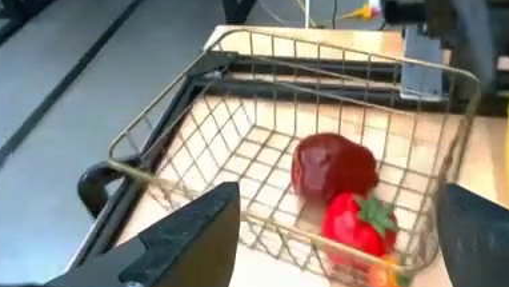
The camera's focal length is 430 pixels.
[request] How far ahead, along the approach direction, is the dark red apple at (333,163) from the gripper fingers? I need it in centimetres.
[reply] I'd say 27.8 centimetres.
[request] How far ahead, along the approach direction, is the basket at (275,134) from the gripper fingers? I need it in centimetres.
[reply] I'd say 40.6 centimetres.
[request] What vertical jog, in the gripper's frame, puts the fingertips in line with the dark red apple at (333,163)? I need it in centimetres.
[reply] Move 12.0 centimetres down.
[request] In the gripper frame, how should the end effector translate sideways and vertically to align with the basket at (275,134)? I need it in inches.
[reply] It's 1.9 inches to the left and 5.5 inches down.
